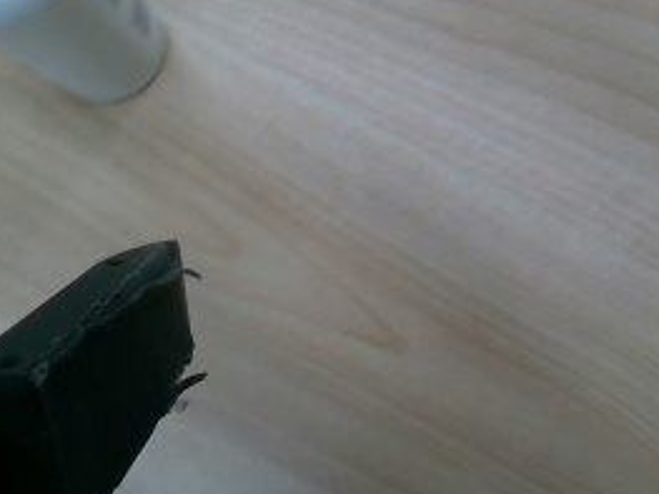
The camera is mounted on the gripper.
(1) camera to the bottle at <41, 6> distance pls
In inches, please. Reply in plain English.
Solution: It's roughly 4.1 in from the lens.
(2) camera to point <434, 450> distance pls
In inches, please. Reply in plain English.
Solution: It's roughly 5.6 in from the lens.
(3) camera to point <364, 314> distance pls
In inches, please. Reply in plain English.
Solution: It's roughly 5.7 in from the lens.
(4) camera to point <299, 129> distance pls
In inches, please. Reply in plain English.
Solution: It's roughly 5.8 in from the lens.
